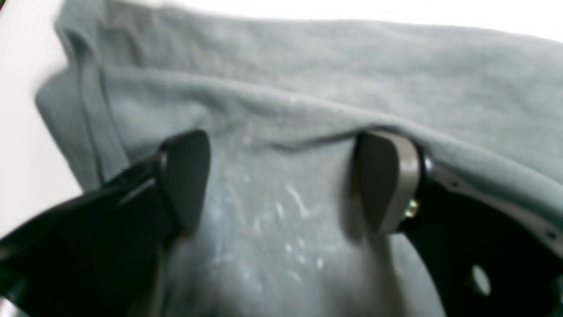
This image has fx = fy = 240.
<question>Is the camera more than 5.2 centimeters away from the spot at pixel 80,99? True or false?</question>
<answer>True</answer>
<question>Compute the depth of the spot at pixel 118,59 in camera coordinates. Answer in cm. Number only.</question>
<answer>12.0</answer>
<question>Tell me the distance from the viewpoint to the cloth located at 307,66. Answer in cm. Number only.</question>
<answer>11.6</answer>
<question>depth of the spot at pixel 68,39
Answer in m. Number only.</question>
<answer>0.126</answer>
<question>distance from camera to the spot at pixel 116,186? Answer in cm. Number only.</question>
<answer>6.7</answer>
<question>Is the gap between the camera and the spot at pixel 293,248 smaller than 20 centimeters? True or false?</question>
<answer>True</answer>
